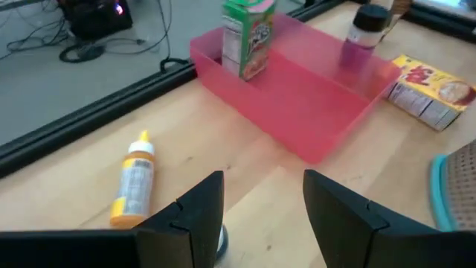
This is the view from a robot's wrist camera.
Looking at the green box at column 247, row 18 and the yellow cereal box at column 430, row 93, the one lying closer to the gripper's fingertips is the green box.
Considering the white cap at column 141, row 145 and the pink tray at column 306, row 100, the object closer to the gripper's fingertips is the white cap.
